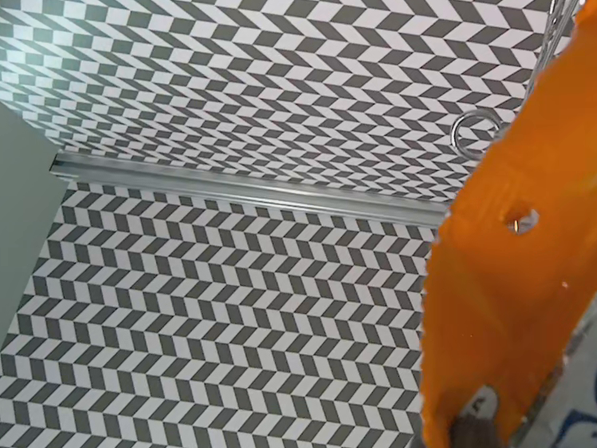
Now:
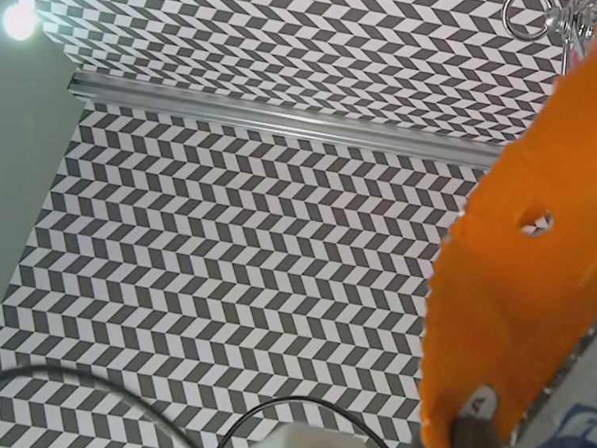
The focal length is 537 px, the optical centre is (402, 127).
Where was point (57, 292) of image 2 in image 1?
[38, 381]
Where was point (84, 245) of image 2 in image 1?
[66, 330]
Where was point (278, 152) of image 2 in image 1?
[261, 224]
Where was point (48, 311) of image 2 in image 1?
[29, 401]
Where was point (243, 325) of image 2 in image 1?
[226, 414]
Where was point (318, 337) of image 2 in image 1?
[303, 424]
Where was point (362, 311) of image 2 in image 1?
[348, 393]
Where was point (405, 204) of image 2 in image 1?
[388, 278]
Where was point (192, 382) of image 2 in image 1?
out of view
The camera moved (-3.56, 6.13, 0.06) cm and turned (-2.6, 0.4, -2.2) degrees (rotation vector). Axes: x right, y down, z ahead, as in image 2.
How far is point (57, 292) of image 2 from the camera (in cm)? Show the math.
Same point in image 1: (38, 381)
Lens distortion: small, but non-square pixels can throw off triangulation
Depth by eye ~ 70.0 cm
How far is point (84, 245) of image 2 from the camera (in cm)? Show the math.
Same point in image 1: (66, 330)
Lens distortion: small, but non-square pixels can throw off triangulation
Depth by eye ~ 72.2 cm
